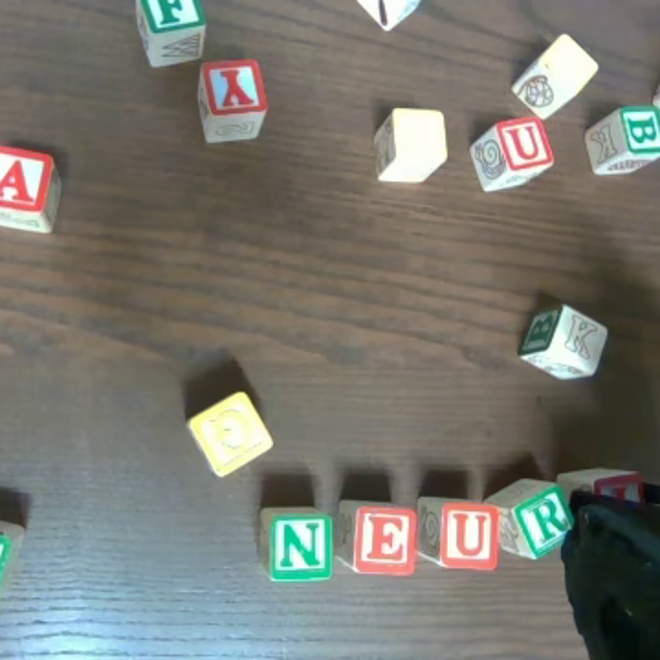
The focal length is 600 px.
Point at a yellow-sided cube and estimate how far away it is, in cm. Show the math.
Pixel: (228, 429)
Edges: (201, 450), (259, 418)
Size in the image = √((259 - 201)² + (450 - 418)²) = 66 px
Real size ≈ 3.1 cm
Depth = focal length · real size / size in the image = 600 · 3.1 / 66 = 28.2 cm
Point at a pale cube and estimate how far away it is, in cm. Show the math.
Pixel: (563, 70)
Edges: (538, 60), (574, 96)
Size in the image = √((574 - 538)² + (96 - 60)²) = 51 px
Real size ≈ 3.1 cm
Depth = focal length · real size / size in the image = 600 · 3.1 / 51 = 36.5 cm
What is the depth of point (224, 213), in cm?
32.7
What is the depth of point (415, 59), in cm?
36.6
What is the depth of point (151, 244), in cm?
31.6
